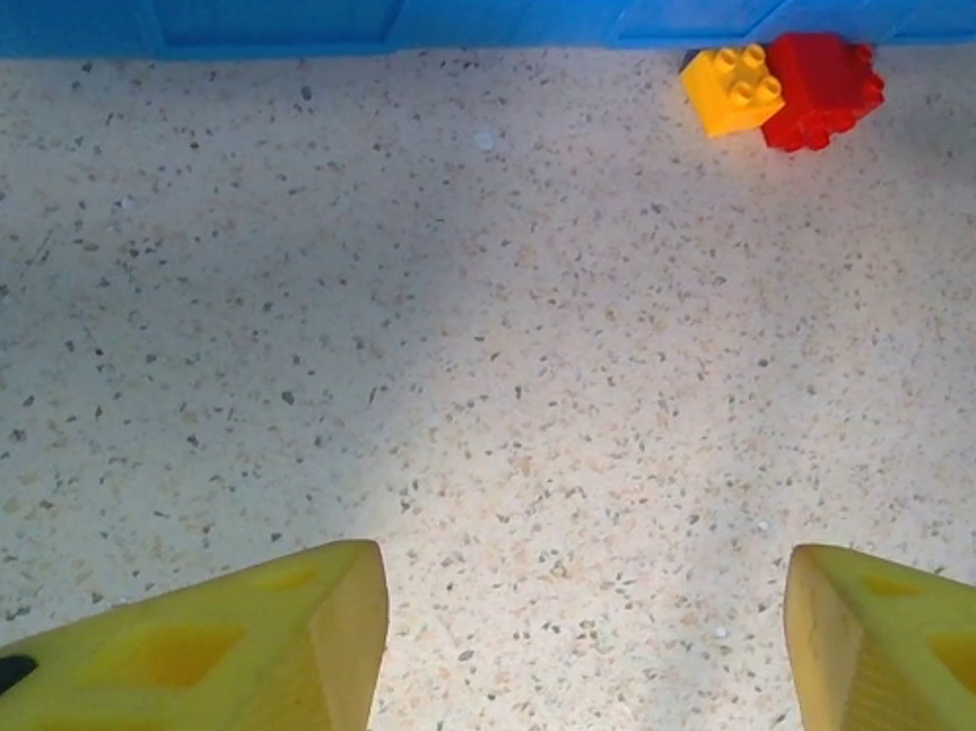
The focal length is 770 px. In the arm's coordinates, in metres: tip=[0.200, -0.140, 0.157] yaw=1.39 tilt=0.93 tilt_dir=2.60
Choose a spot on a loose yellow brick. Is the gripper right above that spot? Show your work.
Loose yellow brick: at (735, 89)
Going straight down, the gripper lands at: (365, 591)
Gap right in the picture ≈ 0.123 m
Gap up in the picture ≈ 0.195 m
Picture right, in the arm's axes = (cos(yaw), sin(yaw)) = (cos(1.39), sin(1.39)) = (0.180, 0.984)
Picture up, in the arm's axes = (-sin(yaw), cos(yaw)) = (-0.984, 0.180)
Move = gap right · picture right + gap up · picture up = 0.123 · (0.180, 0.984) + 0.195 · (-0.984, 0.180) = (-0.170, 0.156) m
New position = tip + move = (0.200, -0.140) + (-0.170, 0.156) = (0.030, 0.016) m
Length of the move = √((-0.170)² + 0.156²) = 0.231 m
Lined up (within 0.02 m)? 0.231 ≥ 0.02, so no
